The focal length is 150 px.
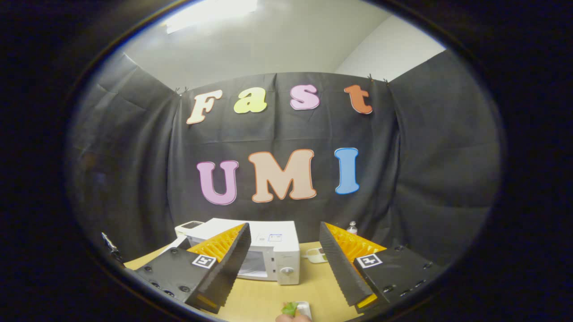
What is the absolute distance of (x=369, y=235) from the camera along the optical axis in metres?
0.82

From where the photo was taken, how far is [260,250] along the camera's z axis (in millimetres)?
386

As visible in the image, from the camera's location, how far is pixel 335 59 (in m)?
1.63

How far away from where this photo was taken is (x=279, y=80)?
0.87 metres

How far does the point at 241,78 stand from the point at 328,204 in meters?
1.19

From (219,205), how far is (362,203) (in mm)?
906

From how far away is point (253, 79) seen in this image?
868 millimetres

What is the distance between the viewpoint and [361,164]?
828 millimetres

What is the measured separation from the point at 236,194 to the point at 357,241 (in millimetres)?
788

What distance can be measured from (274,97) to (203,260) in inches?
38.01

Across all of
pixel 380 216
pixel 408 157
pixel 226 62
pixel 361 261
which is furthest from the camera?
pixel 226 62

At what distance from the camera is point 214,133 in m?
0.81

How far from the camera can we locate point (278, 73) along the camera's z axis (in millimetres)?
879

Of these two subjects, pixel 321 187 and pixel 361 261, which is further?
pixel 321 187

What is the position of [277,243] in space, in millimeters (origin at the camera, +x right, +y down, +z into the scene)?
(-34, 301, 416)

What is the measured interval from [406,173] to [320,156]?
63.9cm

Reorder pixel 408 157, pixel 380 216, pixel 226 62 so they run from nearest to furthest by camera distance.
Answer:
pixel 408 157, pixel 380 216, pixel 226 62

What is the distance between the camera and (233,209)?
0.78 m

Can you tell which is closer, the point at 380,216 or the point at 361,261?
the point at 361,261

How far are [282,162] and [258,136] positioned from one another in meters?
0.22

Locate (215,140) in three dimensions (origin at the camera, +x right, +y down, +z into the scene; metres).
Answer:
(-0.448, -0.172, 0.811)

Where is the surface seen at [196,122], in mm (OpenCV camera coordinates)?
(-638, -334, 818)

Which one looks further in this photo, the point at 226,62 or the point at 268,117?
the point at 226,62
